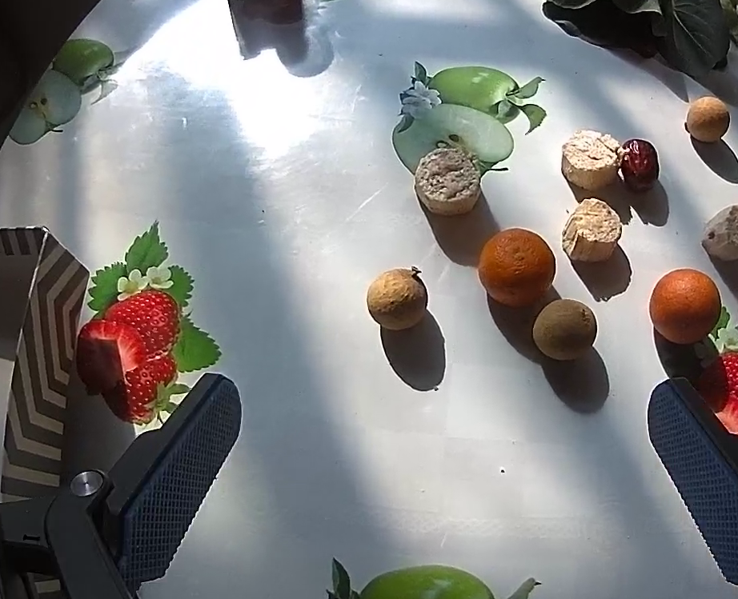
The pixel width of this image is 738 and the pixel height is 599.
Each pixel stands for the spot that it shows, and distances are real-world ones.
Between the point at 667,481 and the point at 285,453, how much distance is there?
0.15 m

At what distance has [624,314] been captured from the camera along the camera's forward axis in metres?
0.19

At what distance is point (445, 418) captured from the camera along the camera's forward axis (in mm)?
185

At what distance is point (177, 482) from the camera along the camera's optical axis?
0.287ft

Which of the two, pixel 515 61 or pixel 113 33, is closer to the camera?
pixel 515 61

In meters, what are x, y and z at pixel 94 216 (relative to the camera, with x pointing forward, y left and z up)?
(0.234, 0.149, 0.040)

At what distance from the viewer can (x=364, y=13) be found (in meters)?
0.29

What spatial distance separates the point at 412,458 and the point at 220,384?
0.09 m

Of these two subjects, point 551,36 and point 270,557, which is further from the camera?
point 551,36

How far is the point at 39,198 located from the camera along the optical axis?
238 mm

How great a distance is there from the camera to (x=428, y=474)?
0.18m

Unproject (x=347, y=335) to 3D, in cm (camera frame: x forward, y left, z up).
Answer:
(20.2, 0.9, -1.5)

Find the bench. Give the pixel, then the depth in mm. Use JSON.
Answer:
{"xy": [290, 207], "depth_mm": 228}

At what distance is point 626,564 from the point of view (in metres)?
0.15

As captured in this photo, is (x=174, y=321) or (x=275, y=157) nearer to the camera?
(x=174, y=321)

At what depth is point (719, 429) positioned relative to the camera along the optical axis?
0.254 ft

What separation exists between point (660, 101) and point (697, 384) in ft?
0.57

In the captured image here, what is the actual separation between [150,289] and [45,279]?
57 mm
